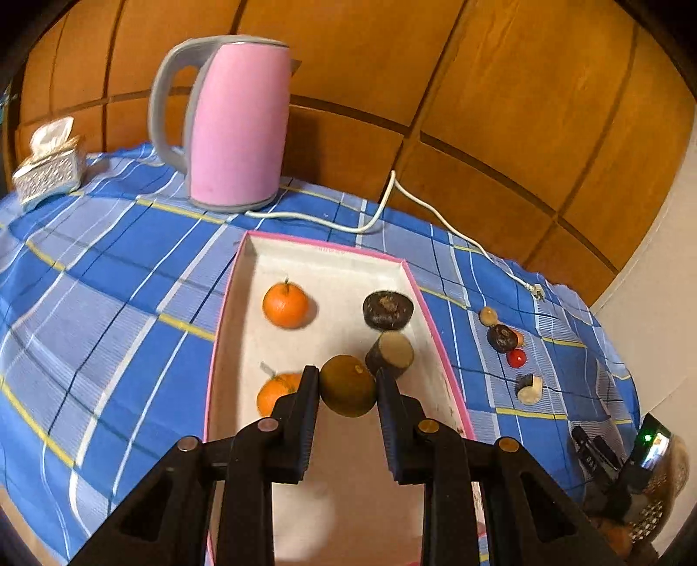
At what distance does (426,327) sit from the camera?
25.6 centimetres

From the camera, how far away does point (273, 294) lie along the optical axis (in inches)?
8.17

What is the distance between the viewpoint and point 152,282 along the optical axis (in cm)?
21.7

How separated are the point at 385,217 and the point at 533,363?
1.127ft

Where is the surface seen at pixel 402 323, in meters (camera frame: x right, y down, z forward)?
(0.053, 0.019, 0.247)

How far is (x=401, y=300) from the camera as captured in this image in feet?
0.841

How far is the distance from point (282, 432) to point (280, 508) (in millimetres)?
107

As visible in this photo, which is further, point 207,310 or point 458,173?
point 458,173

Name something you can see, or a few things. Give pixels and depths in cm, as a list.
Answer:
- brown fruit (347, 385): 10.7 cm
- tray (348, 290): 28.6 cm

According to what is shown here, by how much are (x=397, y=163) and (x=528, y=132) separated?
279 mm

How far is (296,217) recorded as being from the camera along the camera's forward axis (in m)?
0.349

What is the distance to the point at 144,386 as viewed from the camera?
0.151m

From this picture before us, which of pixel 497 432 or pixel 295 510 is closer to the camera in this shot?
pixel 295 510

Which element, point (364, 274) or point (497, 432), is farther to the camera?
point (364, 274)

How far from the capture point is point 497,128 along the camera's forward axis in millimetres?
357

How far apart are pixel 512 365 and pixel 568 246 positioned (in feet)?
1.488

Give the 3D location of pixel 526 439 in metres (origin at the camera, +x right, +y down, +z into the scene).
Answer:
(0.202, 0.152, 0.220)

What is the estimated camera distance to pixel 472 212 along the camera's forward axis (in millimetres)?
487
